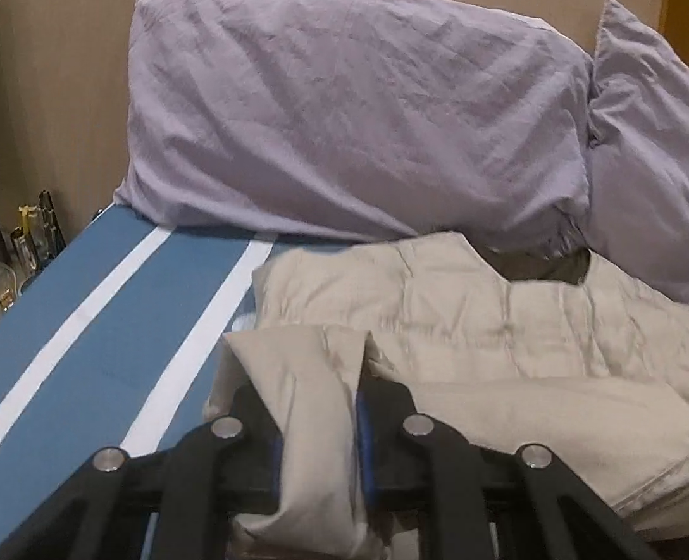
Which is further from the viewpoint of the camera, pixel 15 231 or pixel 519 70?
pixel 15 231

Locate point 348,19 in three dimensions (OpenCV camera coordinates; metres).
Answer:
(0.009, -0.282, 0.355)

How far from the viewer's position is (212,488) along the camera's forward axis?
63 millimetres

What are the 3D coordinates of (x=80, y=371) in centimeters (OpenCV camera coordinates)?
(-22.9, 8.4, 27.7)

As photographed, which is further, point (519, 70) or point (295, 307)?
point (519, 70)

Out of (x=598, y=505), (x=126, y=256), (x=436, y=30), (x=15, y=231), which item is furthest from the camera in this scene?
(x=15, y=231)

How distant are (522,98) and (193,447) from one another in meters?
0.467

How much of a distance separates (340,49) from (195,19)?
19.7 centimetres

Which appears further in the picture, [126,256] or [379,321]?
[126,256]

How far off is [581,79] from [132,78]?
59.8 centimetres

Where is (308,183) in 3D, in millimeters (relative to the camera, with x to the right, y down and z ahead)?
(-40, -106, 420)

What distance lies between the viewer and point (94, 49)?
49.8 centimetres

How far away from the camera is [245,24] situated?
0.365m

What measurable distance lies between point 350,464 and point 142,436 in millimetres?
235

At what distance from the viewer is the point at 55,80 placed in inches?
21.11

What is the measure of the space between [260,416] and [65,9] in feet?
2.634

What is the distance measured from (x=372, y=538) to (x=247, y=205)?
41.1 cm

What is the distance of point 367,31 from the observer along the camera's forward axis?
0.358 meters

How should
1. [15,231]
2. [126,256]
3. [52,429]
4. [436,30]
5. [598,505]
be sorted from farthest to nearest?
[15,231] → [126,256] → [436,30] → [52,429] → [598,505]

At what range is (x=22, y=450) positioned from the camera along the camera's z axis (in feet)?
0.675

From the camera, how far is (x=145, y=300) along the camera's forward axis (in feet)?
1.165

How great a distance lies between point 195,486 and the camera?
0.061 metres

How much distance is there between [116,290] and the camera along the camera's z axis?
35.7cm
